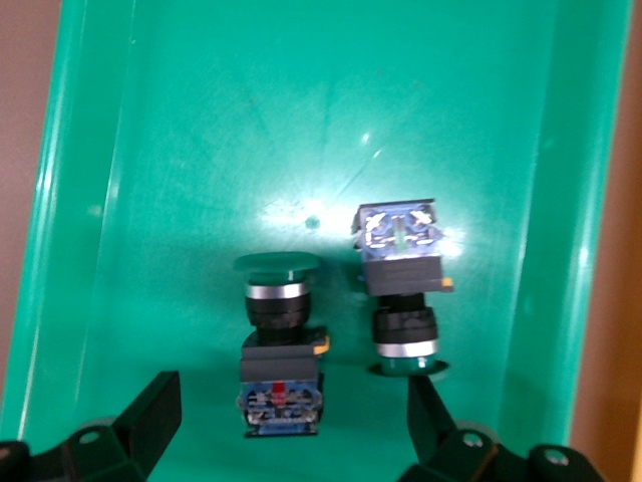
the green tray at pixel (x=219, y=131) in-plane fingertip correction:
4 centimeters left, then 11 centimeters up.
